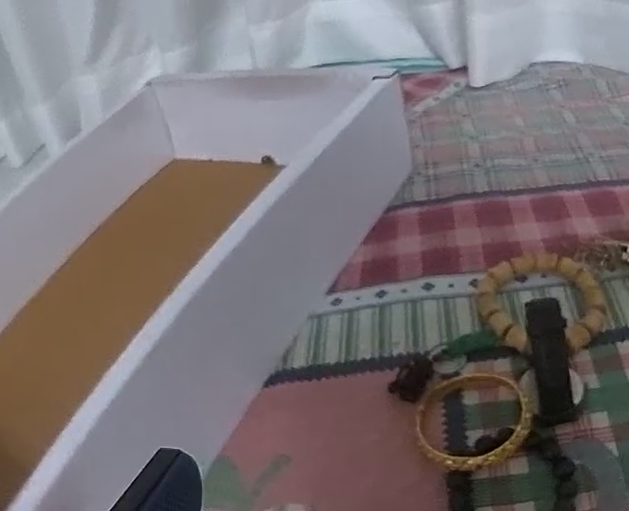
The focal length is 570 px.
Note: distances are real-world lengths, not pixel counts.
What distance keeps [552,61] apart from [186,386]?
56.1 cm

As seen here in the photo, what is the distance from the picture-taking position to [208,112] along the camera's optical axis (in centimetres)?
58.1

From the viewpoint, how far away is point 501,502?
0.258 metres

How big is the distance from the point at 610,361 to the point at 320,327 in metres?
0.191

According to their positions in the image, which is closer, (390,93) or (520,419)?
(520,419)

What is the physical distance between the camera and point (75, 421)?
24.7cm

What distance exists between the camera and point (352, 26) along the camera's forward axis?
2.299 ft

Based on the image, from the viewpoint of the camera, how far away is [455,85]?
24.48 inches

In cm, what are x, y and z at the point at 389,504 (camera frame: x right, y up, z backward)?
(3.5, -12.9, -27.5)

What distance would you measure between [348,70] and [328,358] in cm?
24.7

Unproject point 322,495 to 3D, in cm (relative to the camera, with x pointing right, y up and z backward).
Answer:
(0.1, -12.9, -29.0)

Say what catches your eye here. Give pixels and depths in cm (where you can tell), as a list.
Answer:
- dark bead bracelet (515, 504)
- gold bangle (474, 432)
- long white box (109, 310): 46.5 cm
- black band (550, 358)
- wooden bead bracelet (540, 297)

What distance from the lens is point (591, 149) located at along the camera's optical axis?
467mm

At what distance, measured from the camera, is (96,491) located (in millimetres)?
248

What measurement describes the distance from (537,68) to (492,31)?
0.084m

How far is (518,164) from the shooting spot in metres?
0.473

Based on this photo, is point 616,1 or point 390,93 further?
point 616,1

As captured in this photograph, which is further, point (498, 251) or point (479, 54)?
point (479, 54)
